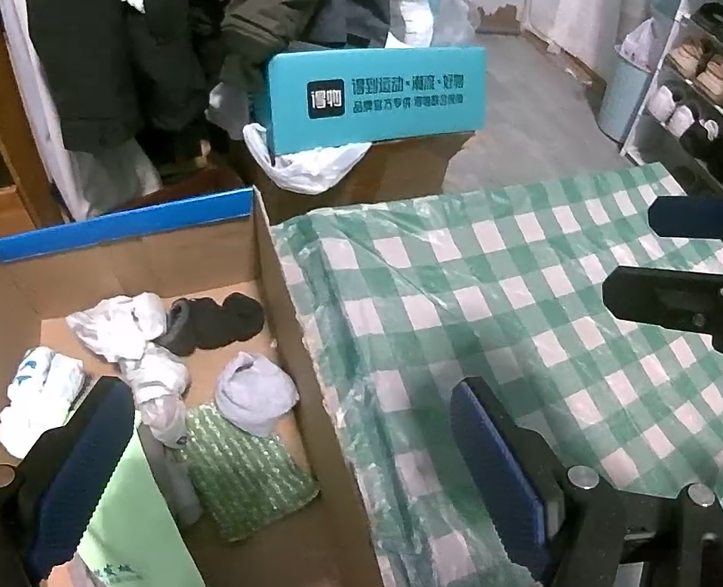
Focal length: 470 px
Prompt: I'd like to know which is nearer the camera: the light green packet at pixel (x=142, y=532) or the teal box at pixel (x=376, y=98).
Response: The light green packet.

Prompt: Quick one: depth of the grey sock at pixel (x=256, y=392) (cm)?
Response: Roughly 30.0 cm.

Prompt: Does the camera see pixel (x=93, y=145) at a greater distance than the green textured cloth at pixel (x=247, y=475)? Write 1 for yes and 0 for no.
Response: 1

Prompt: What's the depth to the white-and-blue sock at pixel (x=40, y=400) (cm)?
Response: Roughly 25.7 cm.

